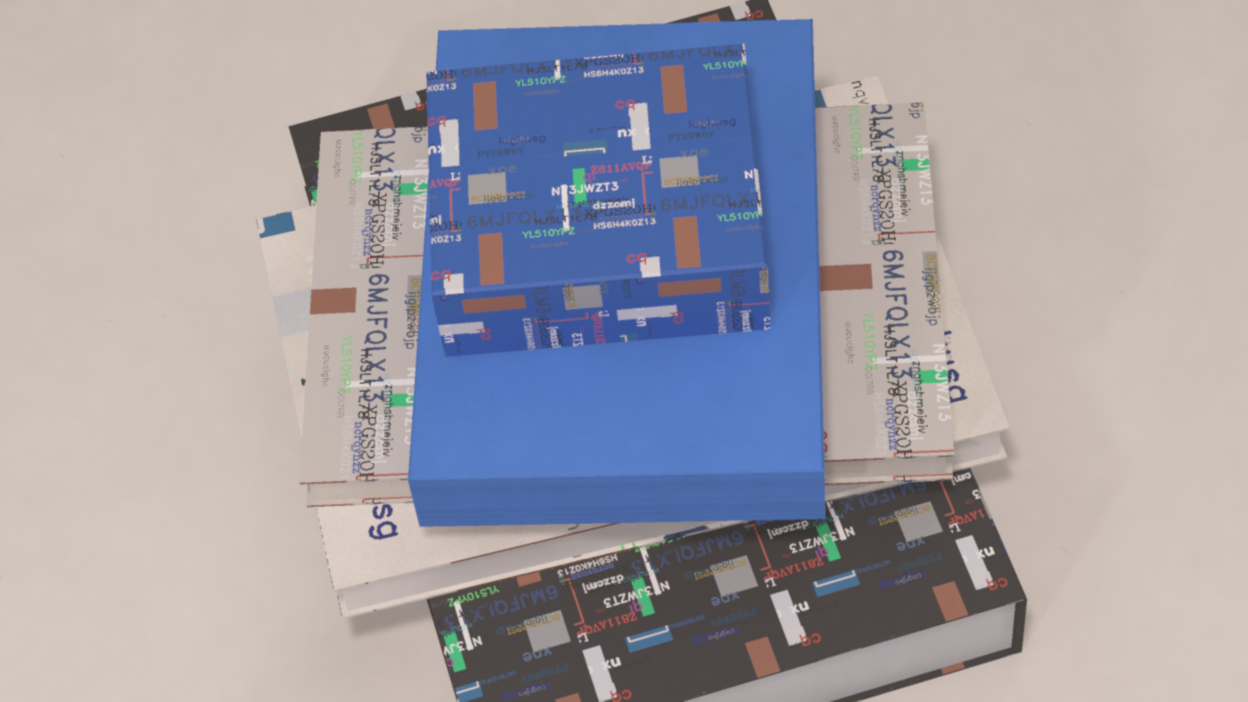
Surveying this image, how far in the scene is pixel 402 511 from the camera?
0.79 meters

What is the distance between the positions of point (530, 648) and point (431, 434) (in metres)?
0.07

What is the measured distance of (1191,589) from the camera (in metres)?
0.82

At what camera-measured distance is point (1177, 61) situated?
0.92 metres

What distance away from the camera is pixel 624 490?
0.76m

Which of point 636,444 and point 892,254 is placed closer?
point 636,444

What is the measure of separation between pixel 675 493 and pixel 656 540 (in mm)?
46

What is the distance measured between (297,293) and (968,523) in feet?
0.67

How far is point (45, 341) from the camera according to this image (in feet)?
2.92

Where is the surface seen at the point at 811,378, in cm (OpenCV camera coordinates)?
(4.9, 0.7, 76.1)

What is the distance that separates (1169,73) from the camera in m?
0.92

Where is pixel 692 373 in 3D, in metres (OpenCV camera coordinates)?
(0.018, 0.006, 0.764)

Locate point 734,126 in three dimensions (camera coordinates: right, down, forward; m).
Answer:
(0.029, -0.060, 0.770)

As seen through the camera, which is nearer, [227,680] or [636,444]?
[636,444]

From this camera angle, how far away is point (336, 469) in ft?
2.58

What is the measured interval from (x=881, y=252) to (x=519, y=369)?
0.11 metres

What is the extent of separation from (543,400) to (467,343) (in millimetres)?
25

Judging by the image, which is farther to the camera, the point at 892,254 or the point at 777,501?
the point at 892,254

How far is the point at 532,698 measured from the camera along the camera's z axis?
776 millimetres

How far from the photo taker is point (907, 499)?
0.80m

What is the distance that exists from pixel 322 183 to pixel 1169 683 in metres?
0.28
